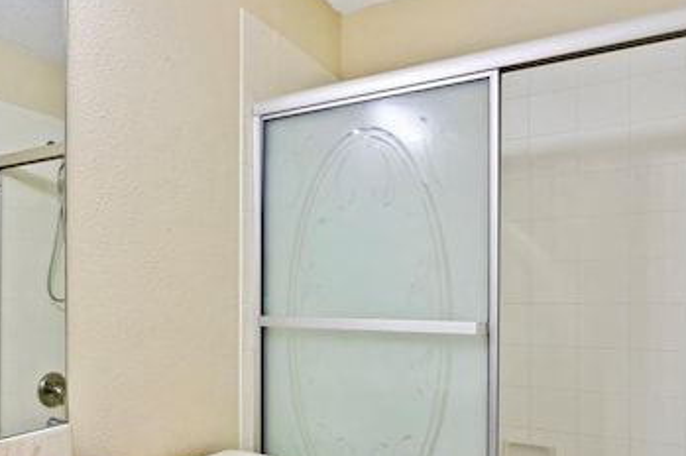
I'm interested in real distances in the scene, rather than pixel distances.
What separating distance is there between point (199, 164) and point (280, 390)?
766 millimetres

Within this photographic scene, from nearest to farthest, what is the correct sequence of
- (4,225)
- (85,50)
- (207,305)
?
(4,225) → (85,50) → (207,305)

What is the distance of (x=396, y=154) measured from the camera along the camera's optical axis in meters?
1.84

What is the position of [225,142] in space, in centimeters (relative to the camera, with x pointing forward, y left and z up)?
(181, 36, 25)

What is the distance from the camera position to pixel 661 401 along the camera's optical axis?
224 cm

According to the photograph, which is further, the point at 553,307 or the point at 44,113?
the point at 553,307

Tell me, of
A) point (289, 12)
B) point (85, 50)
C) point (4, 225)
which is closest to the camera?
point (4, 225)

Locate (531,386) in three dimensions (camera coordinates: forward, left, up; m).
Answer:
(2.39, -0.70, -0.61)

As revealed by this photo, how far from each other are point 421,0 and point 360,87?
0.83 meters

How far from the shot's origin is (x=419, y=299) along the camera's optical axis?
5.74 feet

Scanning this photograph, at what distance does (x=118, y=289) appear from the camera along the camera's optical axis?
132 centimetres

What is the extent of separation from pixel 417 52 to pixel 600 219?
0.92 metres

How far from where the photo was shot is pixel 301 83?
2290 mm

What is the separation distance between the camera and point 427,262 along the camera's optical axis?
175 centimetres

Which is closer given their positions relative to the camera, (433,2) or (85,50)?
(85,50)

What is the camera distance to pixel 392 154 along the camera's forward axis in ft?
6.05

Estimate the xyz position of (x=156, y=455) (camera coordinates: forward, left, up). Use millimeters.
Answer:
(1393, 465, -567)

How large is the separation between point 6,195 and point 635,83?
83.9 inches

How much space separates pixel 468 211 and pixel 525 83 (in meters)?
1.01

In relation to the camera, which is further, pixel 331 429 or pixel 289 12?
pixel 289 12

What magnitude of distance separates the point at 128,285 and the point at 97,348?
174 millimetres

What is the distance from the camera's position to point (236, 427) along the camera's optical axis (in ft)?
5.80

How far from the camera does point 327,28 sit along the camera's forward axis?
100 inches
